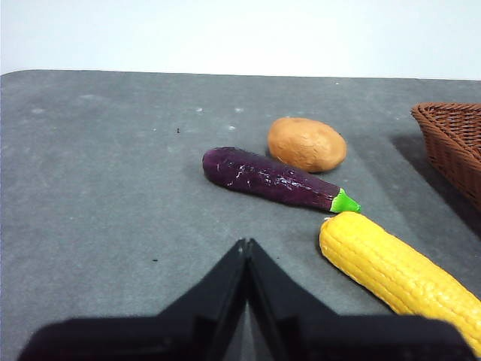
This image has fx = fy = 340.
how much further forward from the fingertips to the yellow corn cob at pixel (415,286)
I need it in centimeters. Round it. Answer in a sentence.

The yellow corn cob at pixel (415,286) lies ahead of the gripper tips, along the gripper axis, by 7cm.

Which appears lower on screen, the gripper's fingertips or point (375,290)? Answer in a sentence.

Point (375,290) is lower in the picture.

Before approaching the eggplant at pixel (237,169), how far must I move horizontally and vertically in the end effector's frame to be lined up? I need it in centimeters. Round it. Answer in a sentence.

In the end effector's frame, pointing the fingers straight at the eggplant at pixel (237,169) calls for a shift of 1cm to the left and 4cm down.

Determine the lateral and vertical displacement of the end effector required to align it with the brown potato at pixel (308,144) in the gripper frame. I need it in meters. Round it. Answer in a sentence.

Aligning the claw with the brown potato at pixel (308,144) in the gripper's frame takes 0.07m to the right and 0.02m down.

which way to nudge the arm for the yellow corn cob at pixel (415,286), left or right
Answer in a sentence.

The yellow corn cob at pixel (415,286) lies to the gripper's right.

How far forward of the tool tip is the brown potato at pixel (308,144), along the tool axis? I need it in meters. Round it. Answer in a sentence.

The brown potato at pixel (308,144) lies ahead of the gripper tips, along the gripper axis, by 0.25m.

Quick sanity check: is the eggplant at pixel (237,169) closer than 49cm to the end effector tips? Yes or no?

Yes

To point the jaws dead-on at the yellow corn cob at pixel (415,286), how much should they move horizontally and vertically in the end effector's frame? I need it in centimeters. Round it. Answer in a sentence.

The alignment correction needed for the yellow corn cob at pixel (415,286) in the gripper frame is 11cm to the right and 7cm down.

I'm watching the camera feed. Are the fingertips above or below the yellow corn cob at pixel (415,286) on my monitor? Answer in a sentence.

The fingertips appear above the yellow corn cob at pixel (415,286) in the 2D image.

